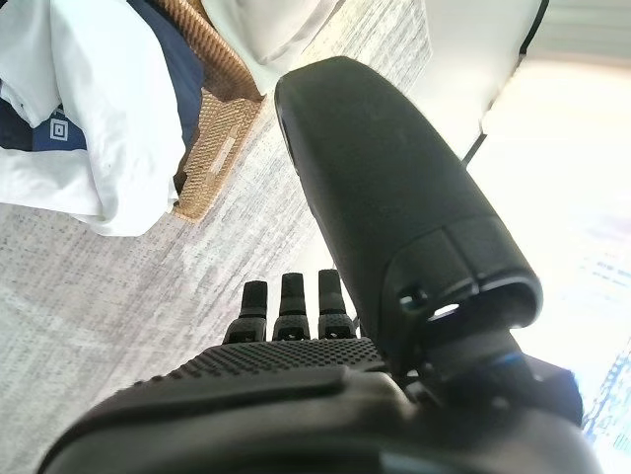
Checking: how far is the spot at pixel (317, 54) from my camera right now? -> 1112 mm
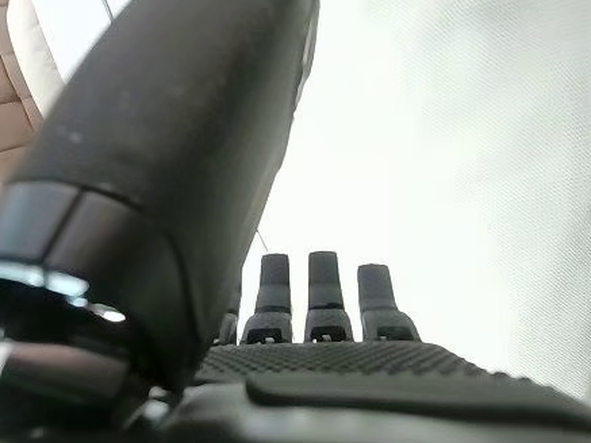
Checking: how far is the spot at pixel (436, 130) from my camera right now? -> 373 mm
